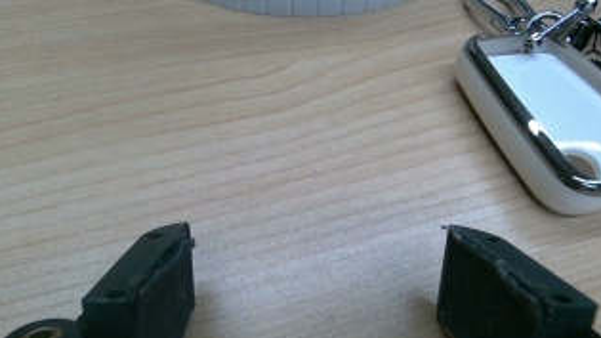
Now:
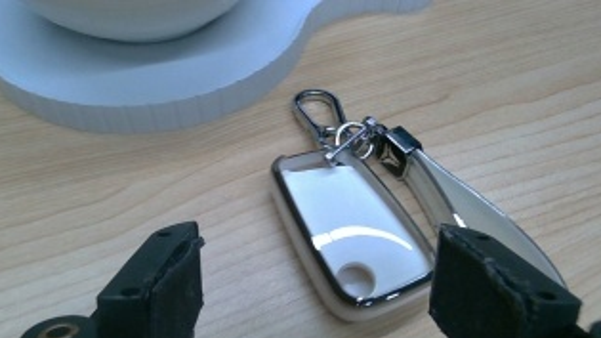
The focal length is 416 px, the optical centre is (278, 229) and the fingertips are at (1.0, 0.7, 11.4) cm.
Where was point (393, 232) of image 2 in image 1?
out of view
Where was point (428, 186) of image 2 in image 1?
out of view
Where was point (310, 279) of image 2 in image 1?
[511, 169]
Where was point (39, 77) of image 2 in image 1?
out of view
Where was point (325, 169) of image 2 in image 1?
[524, 55]
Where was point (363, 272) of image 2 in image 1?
[584, 161]
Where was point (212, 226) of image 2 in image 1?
[388, 109]
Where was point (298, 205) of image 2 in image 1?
[508, 84]
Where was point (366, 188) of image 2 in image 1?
[577, 78]
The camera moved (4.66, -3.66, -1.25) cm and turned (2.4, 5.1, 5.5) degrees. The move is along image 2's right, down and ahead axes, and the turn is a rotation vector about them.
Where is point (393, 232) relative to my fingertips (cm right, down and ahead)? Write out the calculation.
Match in image 1: out of view, so can't triangulate
Depth by eye ≈ 14.5 cm
Right of the camera = (x - centre x) · depth / focal length = (393 - 278) · 14.5 / 416 = 4.0 cm
Down from the camera = (y - centre y) · depth / focal length = (232 - 229) · 14.5 / 416 = 0.1 cm
From the fingertips = (right, down, depth) - fingertips = (4.0, 0.1, 14.5) - (1.0, 0.7, 11.4) = (3.0, -0.6, 3.1) cm
Is that point where the fingertips would close? no
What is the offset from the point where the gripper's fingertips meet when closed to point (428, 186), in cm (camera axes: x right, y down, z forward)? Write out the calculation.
Match in image 1: out of view, so can't triangulate
Depth by eye ≈ 16.0 cm
Right of the camera = (x - centre x) · depth / focal length = (428 - 278) · 16.0 / 416 = 5.8 cm
Down from the camera = (y - centre y) · depth / focal length = (186 - 229) · 16.0 / 416 = -1.7 cm
From the fingertips = (right, down, depth) - fingertips = (5.8, -1.7, 16.0) - (1.0, 0.7, 11.4) = (4.8, -2.4, 4.6) cm
Is that point where the fingertips would close? no
